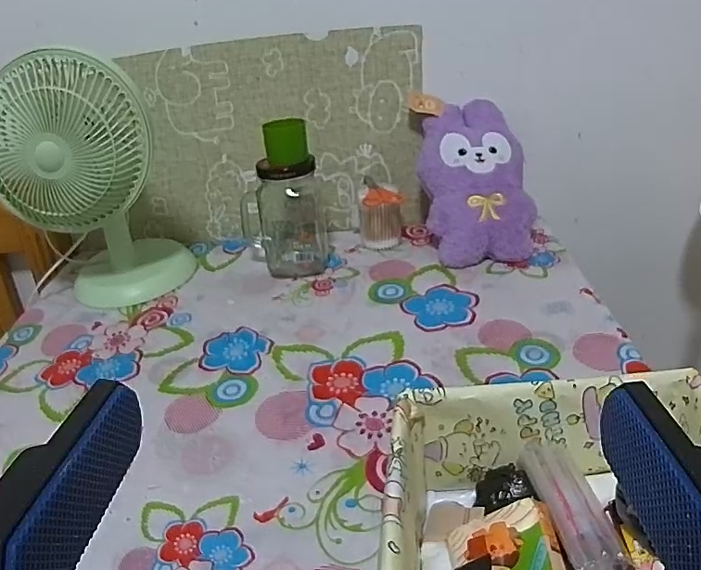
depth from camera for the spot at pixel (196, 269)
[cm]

74.8cm

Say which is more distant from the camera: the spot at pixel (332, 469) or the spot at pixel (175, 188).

the spot at pixel (175, 188)

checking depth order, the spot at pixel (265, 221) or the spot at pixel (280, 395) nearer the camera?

the spot at pixel (280, 395)

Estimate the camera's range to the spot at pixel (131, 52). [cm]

70.6cm

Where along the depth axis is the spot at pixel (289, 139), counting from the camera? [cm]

64.1cm

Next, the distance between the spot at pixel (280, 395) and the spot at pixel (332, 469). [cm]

10.5cm

